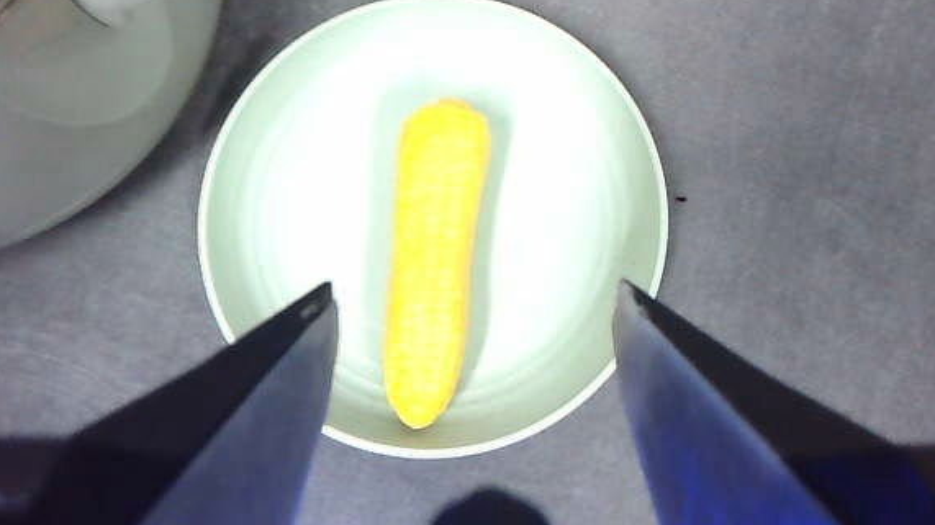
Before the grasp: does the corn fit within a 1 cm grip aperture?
no

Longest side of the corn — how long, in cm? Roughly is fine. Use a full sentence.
Along its longest axis, the corn measures 13 cm.

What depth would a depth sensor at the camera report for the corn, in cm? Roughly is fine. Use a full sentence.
The corn appears at a camera distance of 30 cm.

